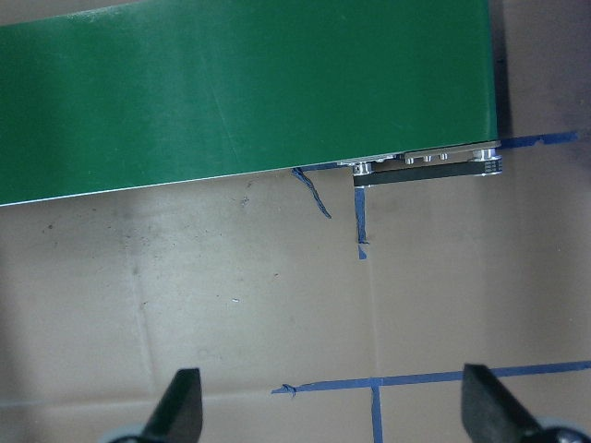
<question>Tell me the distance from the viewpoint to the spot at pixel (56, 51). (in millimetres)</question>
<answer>Around 363 mm.</answer>
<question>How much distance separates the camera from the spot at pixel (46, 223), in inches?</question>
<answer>I'd estimate 18.1 in.</answer>
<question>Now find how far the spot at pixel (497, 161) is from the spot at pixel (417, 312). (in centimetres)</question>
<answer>Roughly 17.9 cm.</answer>
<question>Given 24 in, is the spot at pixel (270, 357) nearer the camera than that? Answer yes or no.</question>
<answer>Yes</answer>
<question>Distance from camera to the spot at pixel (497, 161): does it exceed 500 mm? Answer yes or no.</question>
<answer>No</answer>
